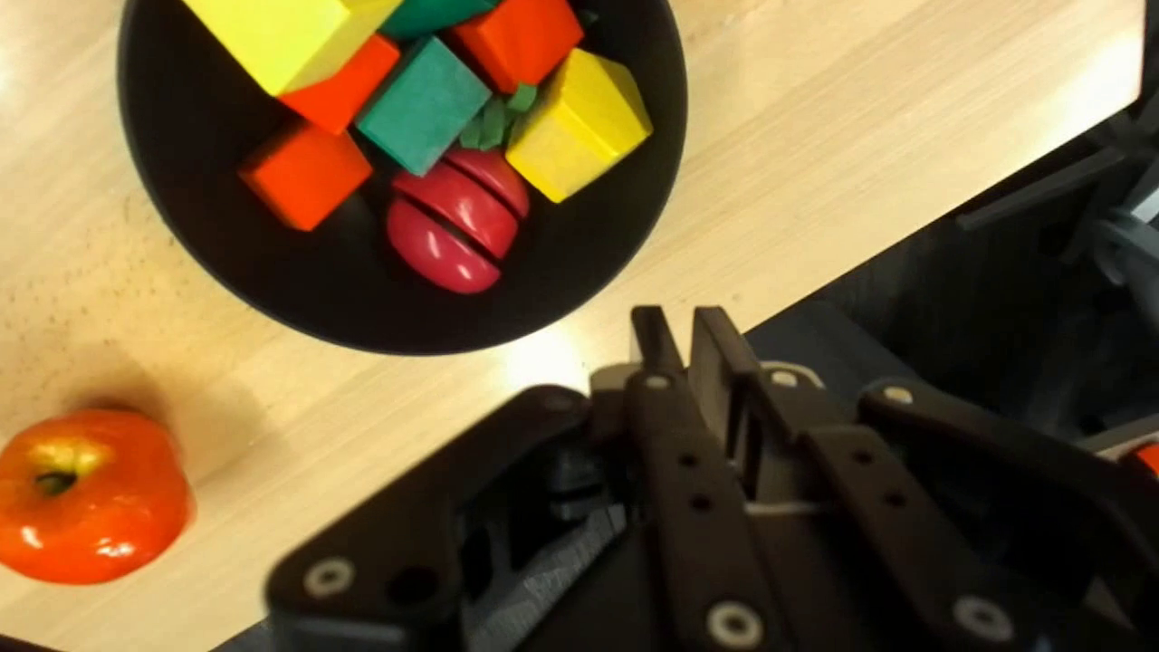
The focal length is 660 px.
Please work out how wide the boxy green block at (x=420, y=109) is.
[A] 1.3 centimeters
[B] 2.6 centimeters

[B] 2.6 centimeters

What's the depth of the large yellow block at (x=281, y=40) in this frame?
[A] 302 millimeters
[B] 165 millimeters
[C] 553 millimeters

[B] 165 millimeters

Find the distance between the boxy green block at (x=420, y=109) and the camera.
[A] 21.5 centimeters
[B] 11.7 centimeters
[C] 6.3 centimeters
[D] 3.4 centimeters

[A] 21.5 centimeters

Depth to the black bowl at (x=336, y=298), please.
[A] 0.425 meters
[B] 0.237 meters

[B] 0.237 meters

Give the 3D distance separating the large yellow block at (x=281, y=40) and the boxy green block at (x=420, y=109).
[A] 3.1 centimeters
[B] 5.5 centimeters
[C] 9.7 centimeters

[B] 5.5 centimeters

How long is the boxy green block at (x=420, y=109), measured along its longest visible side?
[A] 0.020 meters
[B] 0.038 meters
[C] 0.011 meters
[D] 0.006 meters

[B] 0.038 meters

